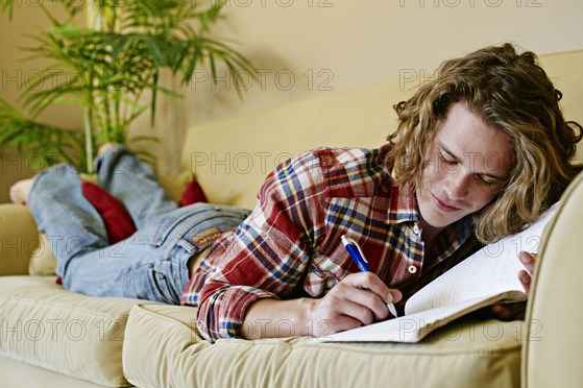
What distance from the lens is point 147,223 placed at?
5.68ft

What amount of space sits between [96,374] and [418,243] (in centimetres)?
61

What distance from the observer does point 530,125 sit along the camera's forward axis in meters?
1.04

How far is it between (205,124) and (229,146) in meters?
0.22

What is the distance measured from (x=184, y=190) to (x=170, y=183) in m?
0.05

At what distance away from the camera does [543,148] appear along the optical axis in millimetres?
1051

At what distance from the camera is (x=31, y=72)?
288cm

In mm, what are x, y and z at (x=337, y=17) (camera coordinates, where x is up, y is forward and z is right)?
(527, 2136, 137)

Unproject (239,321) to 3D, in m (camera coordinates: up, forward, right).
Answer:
(-0.19, 1.09, -0.08)

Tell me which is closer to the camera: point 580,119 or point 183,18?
point 580,119

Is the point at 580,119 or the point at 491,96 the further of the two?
the point at 580,119

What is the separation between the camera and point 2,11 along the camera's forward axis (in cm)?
277

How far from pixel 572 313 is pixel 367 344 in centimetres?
25

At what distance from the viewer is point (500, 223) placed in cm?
110

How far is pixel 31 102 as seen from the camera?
112 inches

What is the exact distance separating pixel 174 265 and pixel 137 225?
440 millimetres

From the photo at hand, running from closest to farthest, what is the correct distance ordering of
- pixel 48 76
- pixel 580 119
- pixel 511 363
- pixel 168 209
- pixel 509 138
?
pixel 511 363, pixel 509 138, pixel 580 119, pixel 168 209, pixel 48 76

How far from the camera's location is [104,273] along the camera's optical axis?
1.61m

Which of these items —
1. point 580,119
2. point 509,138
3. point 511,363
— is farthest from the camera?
point 580,119

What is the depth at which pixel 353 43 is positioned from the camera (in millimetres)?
2096

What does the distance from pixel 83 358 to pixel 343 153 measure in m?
0.59

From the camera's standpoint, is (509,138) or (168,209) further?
(168,209)

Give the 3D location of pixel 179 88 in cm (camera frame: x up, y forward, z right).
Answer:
(41, 280, -43)
